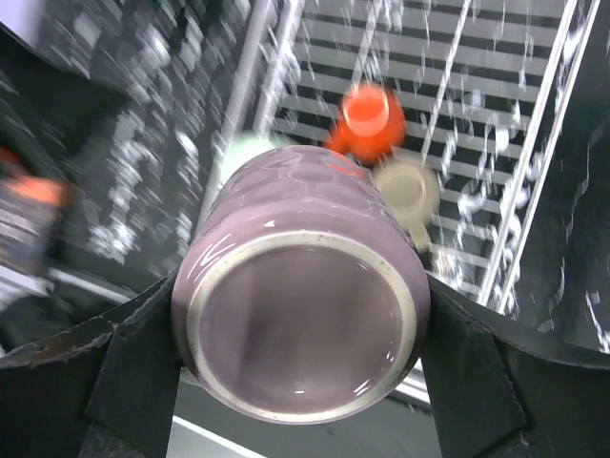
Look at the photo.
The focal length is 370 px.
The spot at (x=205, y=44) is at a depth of 47.4cm.
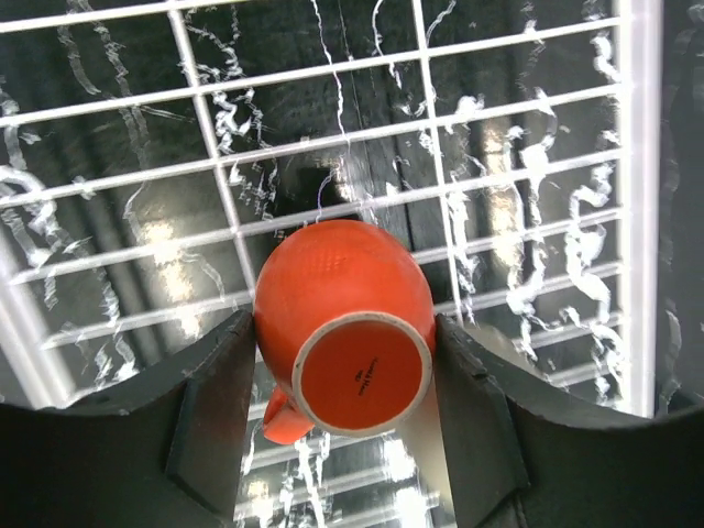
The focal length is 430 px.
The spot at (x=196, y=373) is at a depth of 9.0cm.
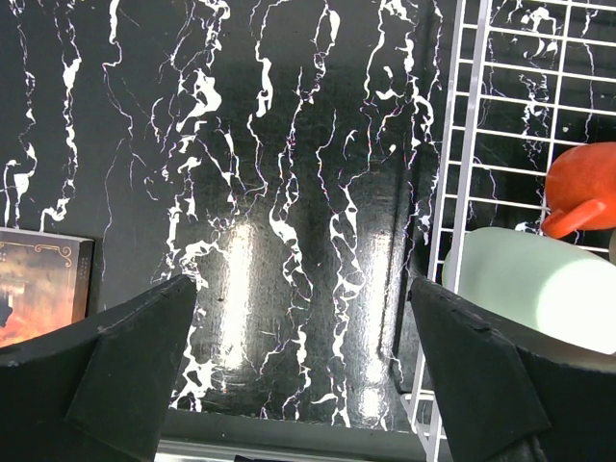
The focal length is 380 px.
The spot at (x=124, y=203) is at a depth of 34.0cm.
